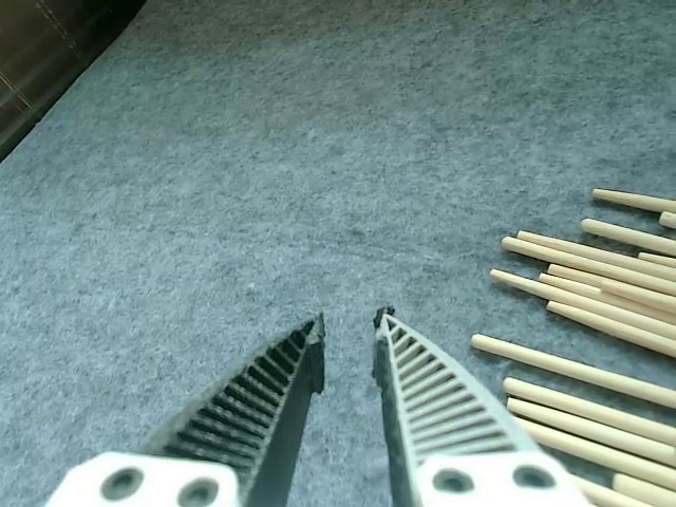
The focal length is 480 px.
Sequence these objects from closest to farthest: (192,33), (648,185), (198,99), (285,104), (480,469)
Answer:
1. (480,469)
2. (648,185)
3. (285,104)
4. (198,99)
5. (192,33)

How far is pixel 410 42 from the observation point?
1.054ft

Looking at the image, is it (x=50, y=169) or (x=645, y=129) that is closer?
(x=645, y=129)

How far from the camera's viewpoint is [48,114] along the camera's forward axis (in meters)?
0.45

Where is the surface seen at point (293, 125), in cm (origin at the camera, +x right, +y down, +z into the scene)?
(-2.9, -8.4, 31.2)

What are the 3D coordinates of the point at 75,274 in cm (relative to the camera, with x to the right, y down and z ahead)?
(-16.2, 1.3, 29.7)

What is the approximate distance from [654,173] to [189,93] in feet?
1.06

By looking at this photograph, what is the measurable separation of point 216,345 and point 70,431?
3.19 inches

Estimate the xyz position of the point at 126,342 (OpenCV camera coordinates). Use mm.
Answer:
(-110, 47, 250)

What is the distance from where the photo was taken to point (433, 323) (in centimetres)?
20.1

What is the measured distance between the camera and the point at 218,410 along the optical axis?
92mm

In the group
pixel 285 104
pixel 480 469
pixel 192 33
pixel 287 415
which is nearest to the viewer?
pixel 480 469

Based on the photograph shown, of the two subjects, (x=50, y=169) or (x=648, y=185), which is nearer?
(x=648, y=185)

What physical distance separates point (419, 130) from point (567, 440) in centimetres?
17.5

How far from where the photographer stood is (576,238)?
0.20 meters

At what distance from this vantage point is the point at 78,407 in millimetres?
237

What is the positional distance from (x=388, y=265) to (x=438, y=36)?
179 mm

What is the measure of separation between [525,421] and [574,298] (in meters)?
0.05

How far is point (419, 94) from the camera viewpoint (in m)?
0.29

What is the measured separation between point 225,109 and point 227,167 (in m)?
0.07

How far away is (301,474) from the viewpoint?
0.18 meters

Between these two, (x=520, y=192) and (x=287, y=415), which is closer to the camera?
(x=287, y=415)

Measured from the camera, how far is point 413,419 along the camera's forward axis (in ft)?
0.31
